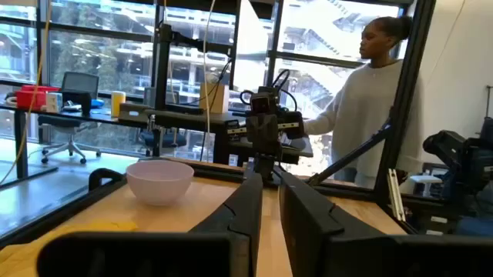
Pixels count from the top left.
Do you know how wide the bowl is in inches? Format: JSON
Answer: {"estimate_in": 5.3}
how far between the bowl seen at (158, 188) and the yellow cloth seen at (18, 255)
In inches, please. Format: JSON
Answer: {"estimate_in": 9.3}
